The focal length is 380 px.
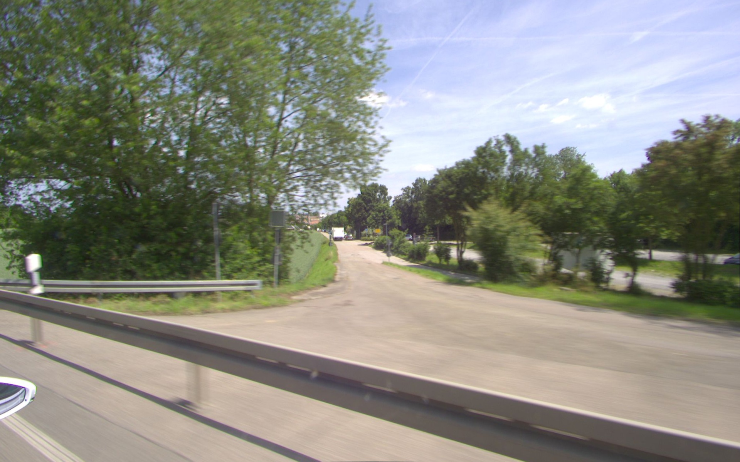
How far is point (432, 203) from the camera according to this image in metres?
34.8

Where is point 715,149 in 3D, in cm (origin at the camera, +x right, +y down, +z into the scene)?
(1625, -399, 1780)

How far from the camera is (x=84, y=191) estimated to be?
1233 cm

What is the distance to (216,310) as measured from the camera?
1059cm

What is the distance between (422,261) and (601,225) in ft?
65.8

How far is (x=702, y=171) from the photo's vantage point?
1852 centimetres

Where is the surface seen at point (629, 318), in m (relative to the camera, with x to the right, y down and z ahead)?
(6.94, 2.08, 10.14)

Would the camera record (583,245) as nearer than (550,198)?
Yes

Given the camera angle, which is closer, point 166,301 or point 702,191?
point 166,301

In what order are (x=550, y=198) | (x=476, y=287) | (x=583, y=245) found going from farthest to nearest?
(x=550, y=198), (x=583, y=245), (x=476, y=287)

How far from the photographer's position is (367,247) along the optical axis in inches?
2740

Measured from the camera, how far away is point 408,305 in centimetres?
1120

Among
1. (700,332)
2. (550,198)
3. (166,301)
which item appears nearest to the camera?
(700,332)

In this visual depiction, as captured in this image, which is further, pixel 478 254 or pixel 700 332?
pixel 478 254

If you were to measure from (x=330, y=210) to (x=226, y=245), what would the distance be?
6.58 m

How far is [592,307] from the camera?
11.6 m

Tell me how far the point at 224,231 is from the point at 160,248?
206cm

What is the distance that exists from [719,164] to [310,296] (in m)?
19.7

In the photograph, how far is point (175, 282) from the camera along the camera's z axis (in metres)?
11.0

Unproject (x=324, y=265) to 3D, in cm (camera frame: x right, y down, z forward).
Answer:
(-500, 282, 4091)

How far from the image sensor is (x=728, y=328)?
946 cm

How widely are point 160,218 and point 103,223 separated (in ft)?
5.76

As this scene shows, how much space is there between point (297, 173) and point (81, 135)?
933 centimetres
